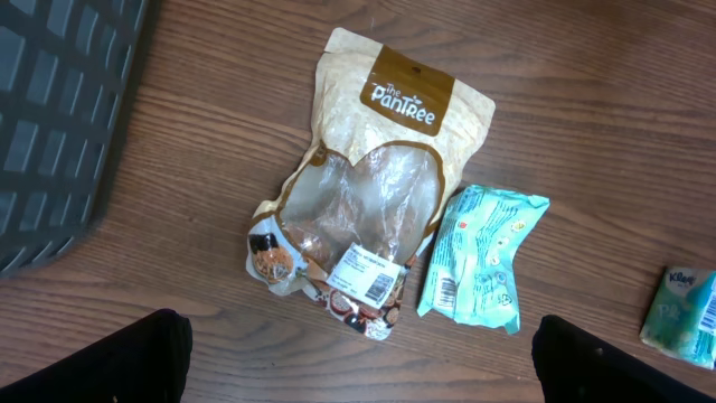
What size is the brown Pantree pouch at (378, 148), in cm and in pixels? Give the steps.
True span ≈ 21.2 cm
Opposite edges: (309, 296), (419, 62)
Span in the image = √((419 − 309)² + (296 − 62)²) = 259 px
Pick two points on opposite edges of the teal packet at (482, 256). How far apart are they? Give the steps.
True span ≈ 11.2 cm
Opposite edges: (467, 323), (499, 189)
Span in the image = √((499 − 467)² + (323 − 189)²) = 138 px
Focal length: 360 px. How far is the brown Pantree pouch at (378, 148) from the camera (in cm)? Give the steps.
Distance = focal length × true span / span in the image = 360 × 21.2 / 259 = 29.5 cm
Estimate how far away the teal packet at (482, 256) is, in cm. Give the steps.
Distance = focal length × true span / span in the image = 360 × 11.2 / 138 = 29.2 cm
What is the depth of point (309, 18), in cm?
31.2
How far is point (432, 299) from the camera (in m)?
0.299
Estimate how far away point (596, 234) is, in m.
0.330
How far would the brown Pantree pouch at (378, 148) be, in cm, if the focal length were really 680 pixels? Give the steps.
Distance = focal length × true span / span in the image = 680 × 21.2 / 259 = 55.7 cm
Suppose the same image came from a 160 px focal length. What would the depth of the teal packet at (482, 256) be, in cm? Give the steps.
Distance = focal length × true span / span in the image = 160 × 11.2 / 138 = 13.0 cm
